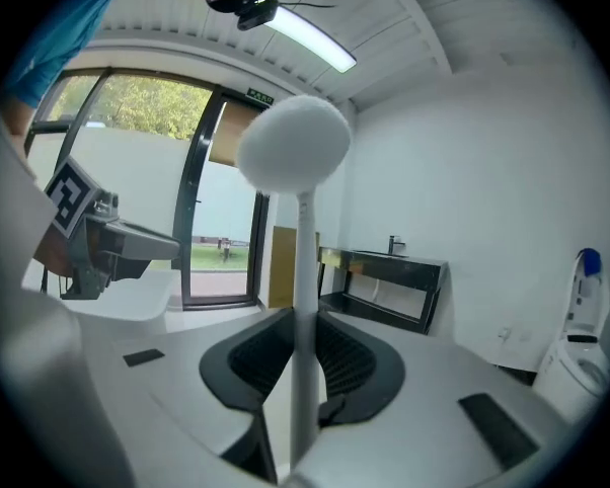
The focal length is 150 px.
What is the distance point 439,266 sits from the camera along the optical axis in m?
0.660

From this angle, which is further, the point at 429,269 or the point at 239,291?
the point at 239,291

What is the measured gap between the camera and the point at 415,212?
1179 millimetres

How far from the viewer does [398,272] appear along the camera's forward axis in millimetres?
849

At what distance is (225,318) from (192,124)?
218.8 cm

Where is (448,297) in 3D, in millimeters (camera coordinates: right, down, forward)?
(1142, 448, 927)

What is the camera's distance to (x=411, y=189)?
1199mm

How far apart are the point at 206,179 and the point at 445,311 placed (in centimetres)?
259.1

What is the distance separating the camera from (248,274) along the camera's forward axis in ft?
6.029

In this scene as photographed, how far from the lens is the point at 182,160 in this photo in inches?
49.54

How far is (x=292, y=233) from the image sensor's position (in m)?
1.706

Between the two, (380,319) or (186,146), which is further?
(186,146)

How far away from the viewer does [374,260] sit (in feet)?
3.272

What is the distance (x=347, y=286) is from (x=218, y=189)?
185.2 cm

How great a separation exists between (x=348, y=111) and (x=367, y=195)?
125.6 cm

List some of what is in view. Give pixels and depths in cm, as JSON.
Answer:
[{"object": "thin white handle", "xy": [305, 315], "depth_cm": 10.8}]

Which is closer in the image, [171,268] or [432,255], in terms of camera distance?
[432,255]

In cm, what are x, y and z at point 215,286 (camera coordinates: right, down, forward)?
(-105.1, 50.3, 164.7)
